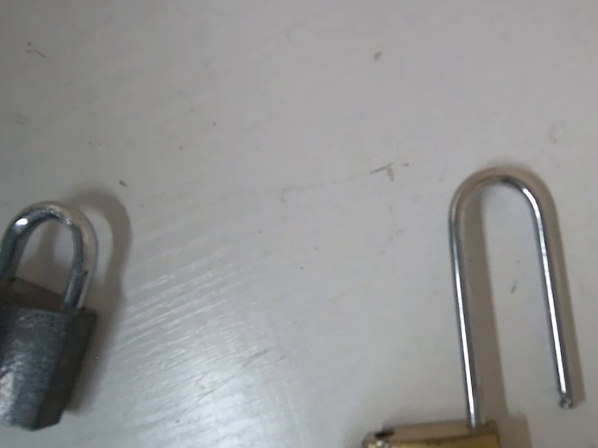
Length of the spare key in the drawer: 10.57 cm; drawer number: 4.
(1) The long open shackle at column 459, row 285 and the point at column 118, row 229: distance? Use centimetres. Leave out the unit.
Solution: 9.3
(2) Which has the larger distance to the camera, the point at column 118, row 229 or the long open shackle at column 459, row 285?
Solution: point at column 118, row 229
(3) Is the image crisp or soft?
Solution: The image is slightly soft and blurry.
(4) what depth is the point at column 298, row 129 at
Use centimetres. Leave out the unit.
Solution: 11.9
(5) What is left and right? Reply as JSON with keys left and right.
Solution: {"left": "dark grey padlock", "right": "brass padlock"}
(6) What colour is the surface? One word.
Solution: White
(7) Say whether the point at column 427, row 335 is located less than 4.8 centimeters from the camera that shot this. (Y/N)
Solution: N.
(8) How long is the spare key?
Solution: The spare key is 10.57 cm long.
